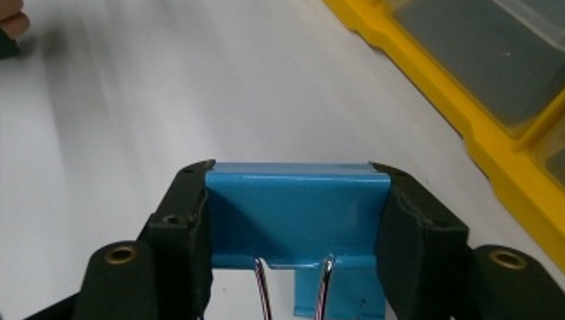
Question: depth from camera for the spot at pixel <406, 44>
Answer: 22.7 cm

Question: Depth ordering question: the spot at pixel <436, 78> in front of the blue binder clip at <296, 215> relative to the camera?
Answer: No

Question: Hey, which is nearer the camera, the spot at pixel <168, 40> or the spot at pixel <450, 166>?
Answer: The spot at pixel <450, 166>

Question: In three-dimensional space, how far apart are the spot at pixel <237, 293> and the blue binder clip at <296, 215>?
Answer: 13.7 cm

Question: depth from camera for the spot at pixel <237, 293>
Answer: 20.0 cm

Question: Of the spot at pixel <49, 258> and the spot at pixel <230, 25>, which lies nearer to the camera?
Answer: The spot at pixel <49, 258>

